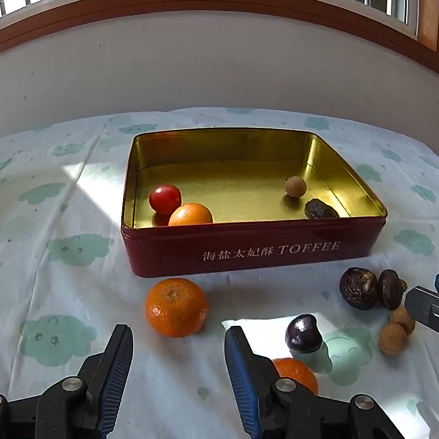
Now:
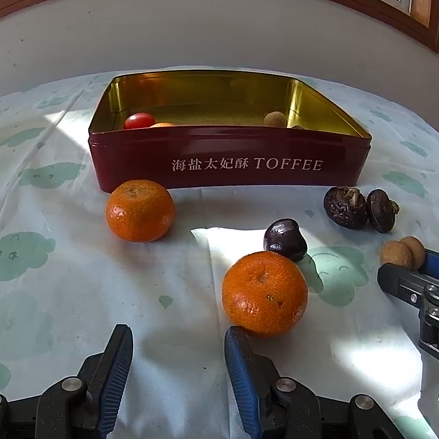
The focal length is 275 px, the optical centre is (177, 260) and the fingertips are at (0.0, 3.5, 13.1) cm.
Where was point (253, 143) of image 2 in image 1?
[278, 233]
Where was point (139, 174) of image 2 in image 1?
[172, 266]
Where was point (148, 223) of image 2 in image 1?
[187, 325]
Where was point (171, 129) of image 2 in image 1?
[203, 227]
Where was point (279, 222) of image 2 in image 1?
[300, 319]
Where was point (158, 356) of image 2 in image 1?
[199, 438]
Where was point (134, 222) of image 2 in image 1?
[174, 325]
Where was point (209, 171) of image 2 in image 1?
[237, 259]
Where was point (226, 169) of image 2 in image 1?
[252, 257]
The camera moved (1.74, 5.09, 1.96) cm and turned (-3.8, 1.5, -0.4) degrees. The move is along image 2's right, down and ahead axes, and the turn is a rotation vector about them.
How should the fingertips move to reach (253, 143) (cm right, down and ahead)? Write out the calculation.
In image 1: (278, 233)
Lens distortion: too large to triangulate
Estimated depth ≈ 17.6 cm
Right of the camera ≈ 5.4 cm
Down from the camera ≈ -8.2 cm
From the fingertips = (right, down, depth) - fingertips = (5.4, -8.2, 17.6) - (0.0, 3.5, 13.1) = (5.4, -11.7, 4.5) cm
Between the fingers? no
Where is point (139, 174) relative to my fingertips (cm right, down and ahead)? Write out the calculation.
In image 1: (172, 266)
Lens distortion: small
Corrected for the turn = (172, 266) rotated by (3.8, -1.5, 0.4) degrees = (165, 248)
Shift in y = 248 - 174 = 74 px
Pixels from centre = 248 - 260 = -12 px
Depth = (focal length * move down - pixels from centre * move ahead) / shift = (275 * 5.09 - (-12) * 1.96) / 74 = (1399.75 - (-23.52)) / 74 = 1423.27 / 74 = 19.2 cm
Right of the camera ≈ -2.8 cm
Down from the camera ≈ -6.3 cm
From the fingertips = (right, down, depth) - fingertips = (-2.8, -6.3, 19.2) - (0.0, 3.5, 13.1) = (-2.8, -9.8, 6.1) cm
Between the fingers? no
